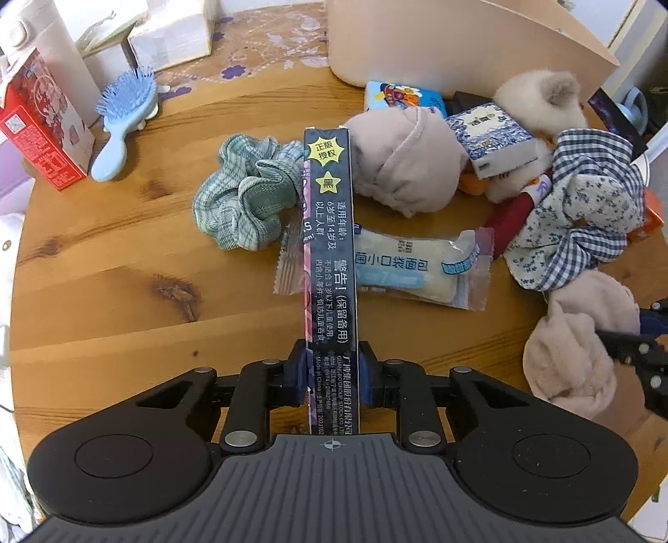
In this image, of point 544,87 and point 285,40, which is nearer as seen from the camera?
point 544,87

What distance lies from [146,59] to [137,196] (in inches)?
7.21

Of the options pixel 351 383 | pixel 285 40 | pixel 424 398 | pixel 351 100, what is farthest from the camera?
pixel 285 40

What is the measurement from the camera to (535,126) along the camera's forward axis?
171mm

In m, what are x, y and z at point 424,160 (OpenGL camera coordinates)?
(0.050, 0.062, -0.156)

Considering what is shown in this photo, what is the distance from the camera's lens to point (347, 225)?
0.457 ft

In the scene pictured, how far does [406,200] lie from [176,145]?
0.188m

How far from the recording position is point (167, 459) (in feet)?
0.161

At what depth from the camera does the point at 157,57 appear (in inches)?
9.30

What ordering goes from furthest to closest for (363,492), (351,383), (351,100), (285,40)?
(285,40) → (351,100) → (351,383) → (363,492)

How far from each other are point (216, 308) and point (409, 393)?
13.5cm

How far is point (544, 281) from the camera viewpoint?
0.553 feet

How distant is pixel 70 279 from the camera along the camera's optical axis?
0.178 meters

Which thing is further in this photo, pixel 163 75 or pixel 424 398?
pixel 163 75

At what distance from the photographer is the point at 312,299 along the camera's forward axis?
0.135m

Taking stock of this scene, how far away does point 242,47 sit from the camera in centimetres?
27.0

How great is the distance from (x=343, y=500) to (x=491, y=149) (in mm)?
192

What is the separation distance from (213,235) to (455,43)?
0.223 m

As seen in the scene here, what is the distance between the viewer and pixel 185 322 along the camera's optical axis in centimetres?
17.5

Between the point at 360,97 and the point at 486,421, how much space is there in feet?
0.864

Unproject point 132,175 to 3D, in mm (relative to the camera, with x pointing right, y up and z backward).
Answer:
(-165, 82, -209)

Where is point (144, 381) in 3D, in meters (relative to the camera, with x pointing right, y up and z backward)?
(-0.118, -0.067, -0.161)
